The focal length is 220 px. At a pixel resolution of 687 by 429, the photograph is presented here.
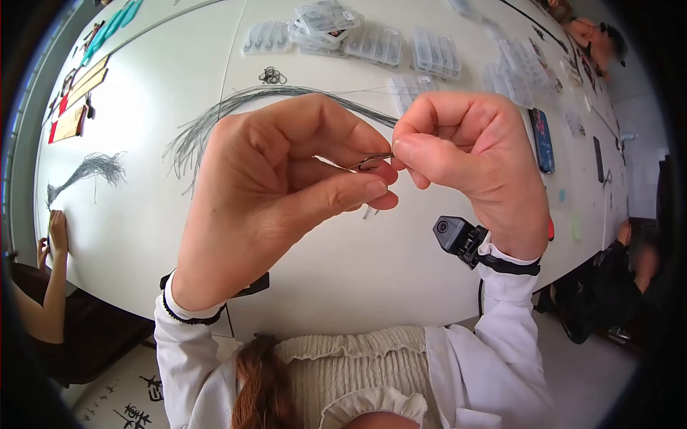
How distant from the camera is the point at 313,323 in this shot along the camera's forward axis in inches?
10.12

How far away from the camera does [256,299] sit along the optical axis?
244mm

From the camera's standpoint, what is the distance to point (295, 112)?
8.1 centimetres

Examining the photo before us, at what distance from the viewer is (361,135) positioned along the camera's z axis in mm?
96

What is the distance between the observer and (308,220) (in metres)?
0.091

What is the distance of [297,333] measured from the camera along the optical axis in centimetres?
25.3

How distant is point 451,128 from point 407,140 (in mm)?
36

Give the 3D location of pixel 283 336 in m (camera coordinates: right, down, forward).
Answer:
(-0.073, 0.162, 0.244)

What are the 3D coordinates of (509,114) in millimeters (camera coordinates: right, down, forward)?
(80, -46, 74)

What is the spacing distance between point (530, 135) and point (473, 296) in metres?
0.325

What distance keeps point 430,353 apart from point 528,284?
13.6cm

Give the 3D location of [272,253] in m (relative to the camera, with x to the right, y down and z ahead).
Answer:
(-0.027, 0.017, 0.083)

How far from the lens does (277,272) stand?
0.243 m

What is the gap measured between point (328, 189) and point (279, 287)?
19.3cm

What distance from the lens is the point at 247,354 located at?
156mm

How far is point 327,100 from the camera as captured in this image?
86mm

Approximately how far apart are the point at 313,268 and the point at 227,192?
19.1 centimetres
